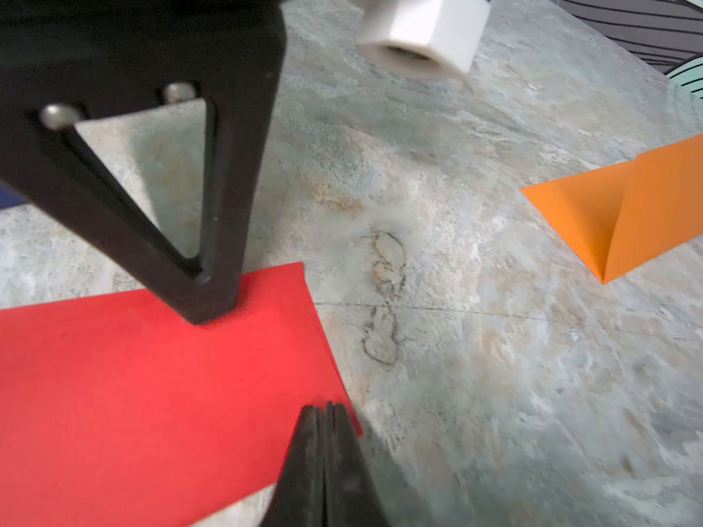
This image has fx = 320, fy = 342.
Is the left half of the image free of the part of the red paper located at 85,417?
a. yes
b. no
b. no

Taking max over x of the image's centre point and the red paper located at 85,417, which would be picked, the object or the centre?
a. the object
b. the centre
b. the centre

